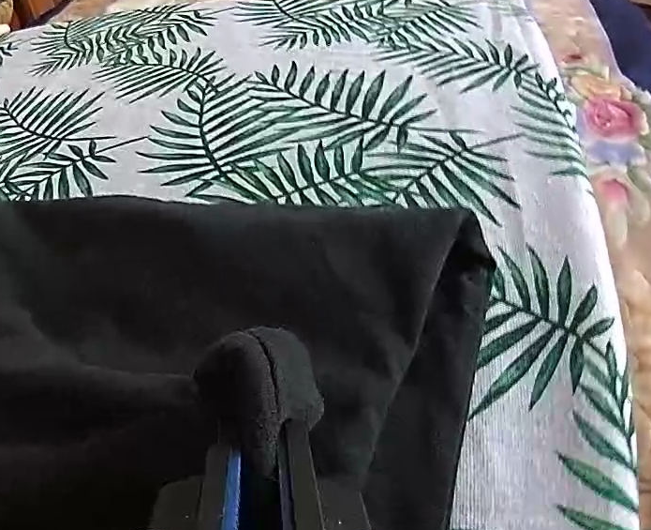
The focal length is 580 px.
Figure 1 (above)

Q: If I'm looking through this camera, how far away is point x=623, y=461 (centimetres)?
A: 20.0 centimetres
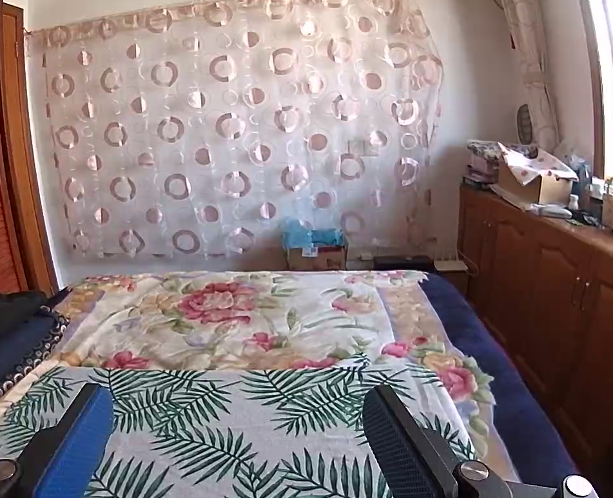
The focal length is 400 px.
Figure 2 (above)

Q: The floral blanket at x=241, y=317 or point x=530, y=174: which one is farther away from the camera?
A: Point x=530, y=174
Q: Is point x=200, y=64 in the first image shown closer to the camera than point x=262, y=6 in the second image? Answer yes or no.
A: Yes
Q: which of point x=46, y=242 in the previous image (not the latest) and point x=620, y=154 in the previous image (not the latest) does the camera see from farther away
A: Point x=620, y=154 in the previous image (not the latest)
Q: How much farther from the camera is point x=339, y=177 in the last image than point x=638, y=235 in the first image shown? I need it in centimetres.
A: 143.0 centimetres
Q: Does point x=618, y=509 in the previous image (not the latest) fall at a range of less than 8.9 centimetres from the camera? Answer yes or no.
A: No
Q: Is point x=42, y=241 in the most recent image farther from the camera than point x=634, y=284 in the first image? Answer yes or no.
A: Yes
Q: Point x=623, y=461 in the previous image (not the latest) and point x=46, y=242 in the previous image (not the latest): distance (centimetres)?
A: 26.2 centimetres
